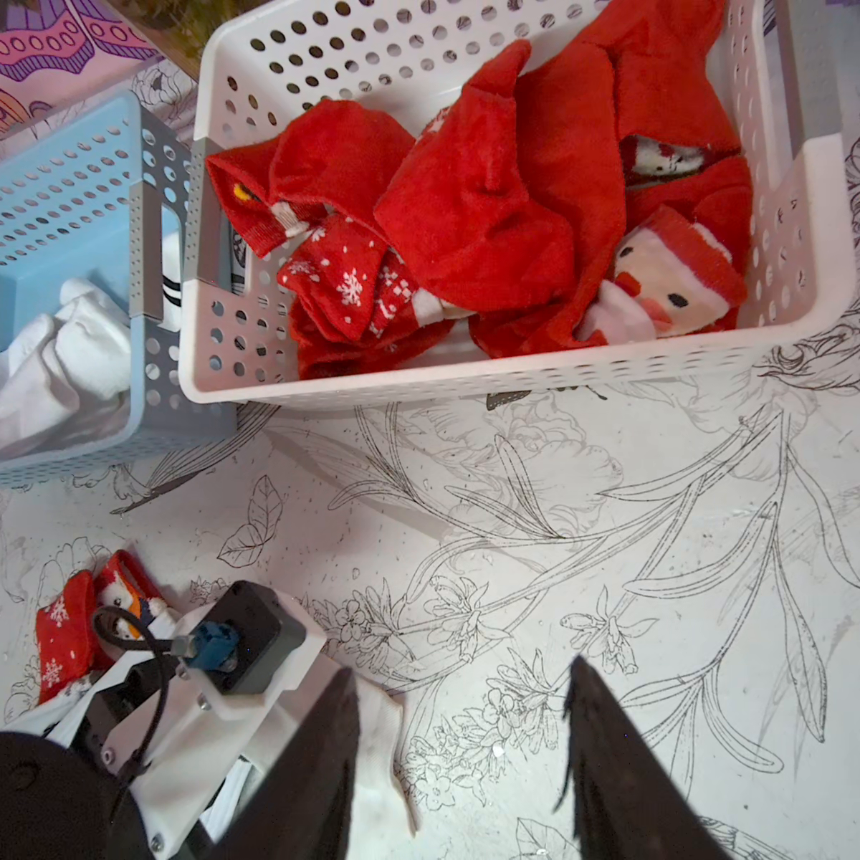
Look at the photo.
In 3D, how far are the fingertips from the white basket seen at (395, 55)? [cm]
32.6 centimetres
